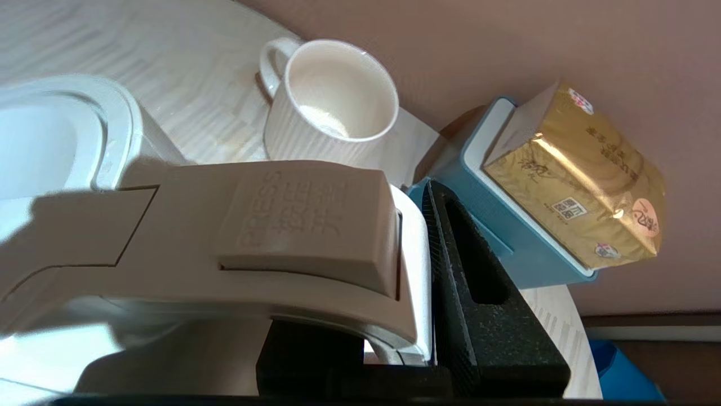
Of point x=61, y=95 and point x=577, y=247, the more remote from the camera is point x=577, y=247.
The real-world distance between point x=682, y=82 and point x=577, y=247 is approximately 17 cm.
Point x=174, y=211 lies at a distance from point x=561, y=149 of about 27 cm.
Relative to the camera, point x=682, y=82 sits at a depth of 31 cm.
From the viewpoint of this photo, point x=174, y=211 is 7 cm away.
From the look of it, point x=90, y=103 is 10 cm from the camera.
As the crow flies, point x=61, y=95 to point x=631, y=28 is 37 cm.
